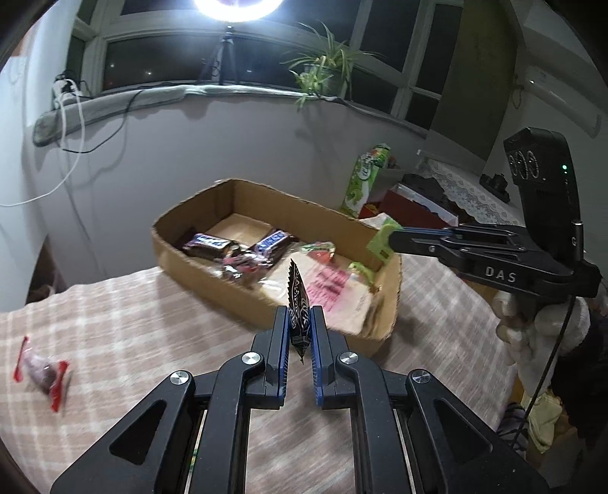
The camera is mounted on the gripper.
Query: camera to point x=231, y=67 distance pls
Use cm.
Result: 46.0
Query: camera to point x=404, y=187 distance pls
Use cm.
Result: 85.8
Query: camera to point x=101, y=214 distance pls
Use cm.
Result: 45.6
